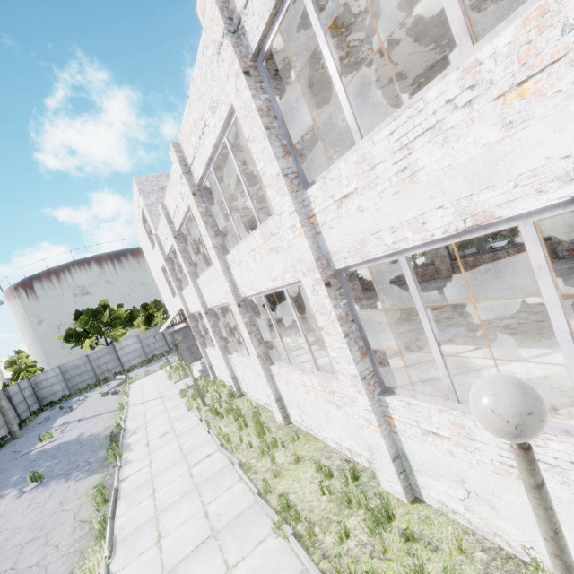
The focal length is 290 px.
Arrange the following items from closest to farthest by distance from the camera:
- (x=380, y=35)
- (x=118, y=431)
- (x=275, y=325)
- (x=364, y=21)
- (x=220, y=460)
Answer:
(x=364, y=21) → (x=380, y=35) → (x=275, y=325) → (x=220, y=460) → (x=118, y=431)

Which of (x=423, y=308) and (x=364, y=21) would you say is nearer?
(x=423, y=308)

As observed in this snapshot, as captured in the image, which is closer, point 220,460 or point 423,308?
point 423,308

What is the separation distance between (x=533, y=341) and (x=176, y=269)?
15688 mm

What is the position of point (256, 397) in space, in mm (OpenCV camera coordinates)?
(-1201, 4300, 11141)

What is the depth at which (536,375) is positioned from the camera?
190 inches

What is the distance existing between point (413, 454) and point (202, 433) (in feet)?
26.9

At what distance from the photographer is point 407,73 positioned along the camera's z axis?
7.33 metres

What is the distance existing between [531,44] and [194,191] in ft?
25.7

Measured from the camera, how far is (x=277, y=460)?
23.7 ft

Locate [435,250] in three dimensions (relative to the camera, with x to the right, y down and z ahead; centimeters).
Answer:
(715, -175, 1382)

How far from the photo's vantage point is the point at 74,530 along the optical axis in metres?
7.62

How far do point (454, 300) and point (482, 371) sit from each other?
5.30m

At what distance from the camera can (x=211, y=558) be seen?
5.23 metres

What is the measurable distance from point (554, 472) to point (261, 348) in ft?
22.3

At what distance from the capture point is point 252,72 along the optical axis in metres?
4.48

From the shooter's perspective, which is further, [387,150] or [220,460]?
[220,460]

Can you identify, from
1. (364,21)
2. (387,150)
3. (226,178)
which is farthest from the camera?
(226,178)

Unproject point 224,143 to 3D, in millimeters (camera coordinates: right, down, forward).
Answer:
(-1395, -3201, 6422)

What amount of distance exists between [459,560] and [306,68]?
27.3ft

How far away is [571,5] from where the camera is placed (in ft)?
5.85

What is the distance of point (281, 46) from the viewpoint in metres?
4.82

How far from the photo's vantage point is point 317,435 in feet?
24.4
